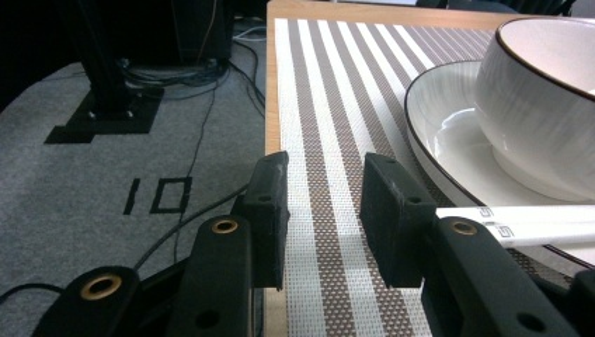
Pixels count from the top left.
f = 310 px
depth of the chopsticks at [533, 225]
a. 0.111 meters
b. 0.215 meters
a
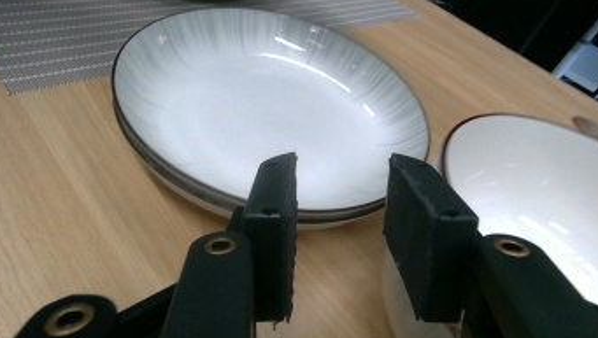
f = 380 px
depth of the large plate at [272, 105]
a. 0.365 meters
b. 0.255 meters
b
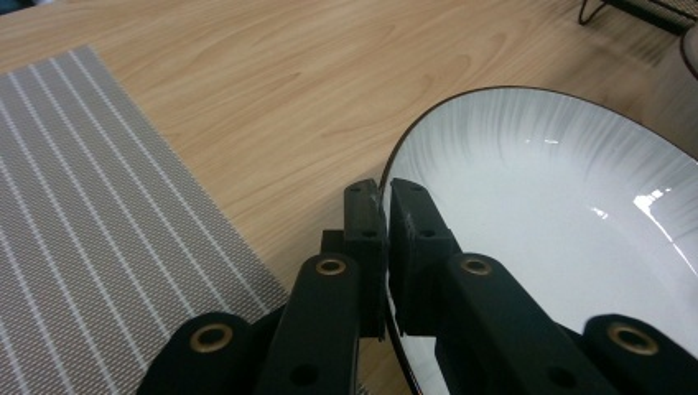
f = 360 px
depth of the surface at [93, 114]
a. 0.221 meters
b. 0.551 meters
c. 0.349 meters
a
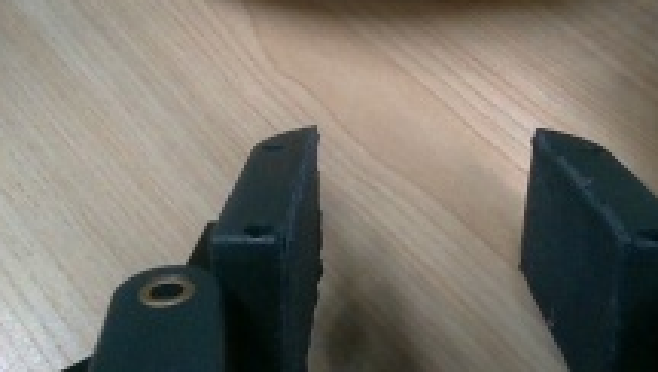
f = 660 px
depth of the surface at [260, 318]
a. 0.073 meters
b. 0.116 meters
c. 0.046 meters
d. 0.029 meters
a
